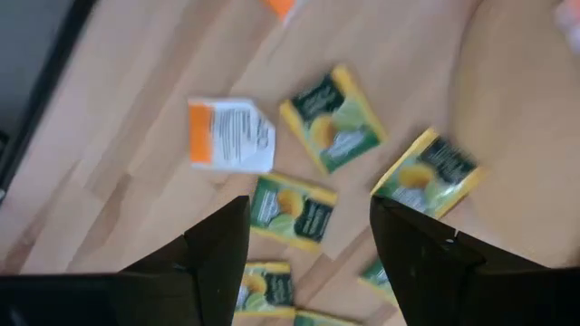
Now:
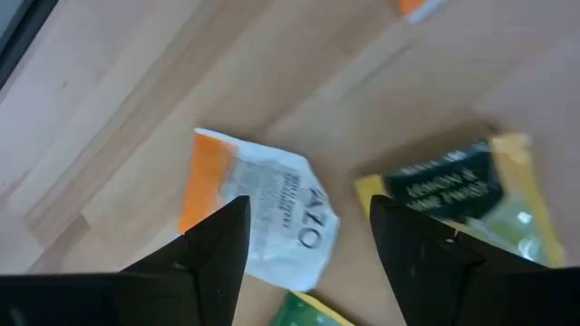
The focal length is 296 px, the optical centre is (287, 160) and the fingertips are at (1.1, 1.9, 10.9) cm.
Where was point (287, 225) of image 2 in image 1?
[250, 139]
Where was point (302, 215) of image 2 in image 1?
[256, 131]
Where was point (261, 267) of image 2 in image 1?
[241, 166]
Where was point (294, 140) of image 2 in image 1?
[245, 91]
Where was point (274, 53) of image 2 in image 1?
[222, 47]
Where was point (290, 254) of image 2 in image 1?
[255, 153]
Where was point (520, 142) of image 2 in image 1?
[344, 70]
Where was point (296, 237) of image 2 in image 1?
[256, 143]
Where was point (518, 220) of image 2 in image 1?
[352, 107]
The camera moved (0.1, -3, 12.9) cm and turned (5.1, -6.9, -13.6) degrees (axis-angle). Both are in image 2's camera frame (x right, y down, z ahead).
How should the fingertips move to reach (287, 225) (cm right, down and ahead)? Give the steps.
In image 1: (250, 139)
Lens distortion: small
Without the rotation = (250, 139) rotated by (-5.1, 6.9, 13.6) degrees = (288, 161)
Parallax in y = 161 - 225 = -64 px
Pixels from centre = 161 - 160 = 1 px
Depth = (focal length · move down - pixels from centre · move ahead) / parallax = (296 · (-3) - 1 · 12.9) / (-64) = (-888 - 12.9) / (-64) = -900.9 / (-64) = 14.1 cm
Right of the camera = (x - centre x) · depth / focal length = (287 - 287) · 14.1 / 296 = 0.0 cm
Down from the camera = (y - centre y) · depth / focal length = (225 - 160) · 14.1 / 296 = 3.1 cm
Offset = (right, down, depth) - fingertips = (0.0, 3.1, 14.1) - (1.1, 1.9, 10.9) = (-1.1, 1.2, 3.2) cm
If I closed now, would that point be between the fingertips? no
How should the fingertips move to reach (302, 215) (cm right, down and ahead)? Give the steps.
In image 1: (256, 131)
Lens distortion: small
Without the rotation = (256, 131) rotated by (-5.1, 6.9, 13.6) degrees = (296, 155)
Parallax in y = 155 - 215 = -60 px
Pixels from centre = 155 - 160 = -5 px
Depth = (focal length · move down - pixels from centre · move ahead) / parallax = (296 · (-3) - (-5) · 12.9) / (-60) = (-888 - (-64.5)) / (-60) = -823.5 / (-60) = 13.7 cm
Right of the camera = (x - centre x) · depth / focal length = (302 - 287) · 13.7 / 296 = 0.7 cm
Down from the camera = (y - centre y) · depth / focal length = (215 - 160) · 13.7 / 296 = 2.5 cm
Offset = (right, down, depth) - fingertips = (0.7, 2.5, 13.7) - (1.1, 1.9, 10.9) = (-0.4, 0.6, 2.8) cm
If I closed now, would that point be between the fingertips? no
